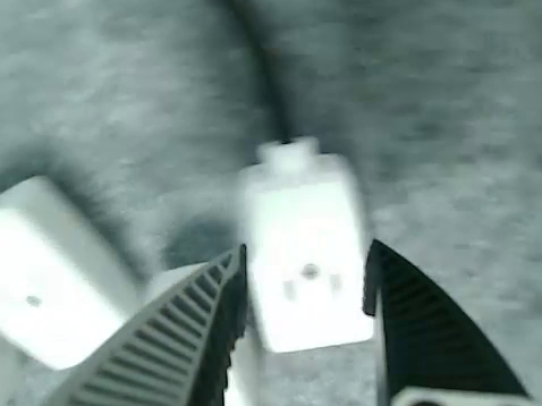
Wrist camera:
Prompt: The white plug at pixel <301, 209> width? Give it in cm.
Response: 3.0 cm.

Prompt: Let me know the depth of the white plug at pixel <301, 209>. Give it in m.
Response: 0.125 m.

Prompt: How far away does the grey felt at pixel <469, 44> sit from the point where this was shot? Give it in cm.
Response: 13.0 cm.

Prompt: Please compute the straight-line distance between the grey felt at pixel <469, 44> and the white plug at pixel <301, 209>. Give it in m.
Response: 0.060 m.

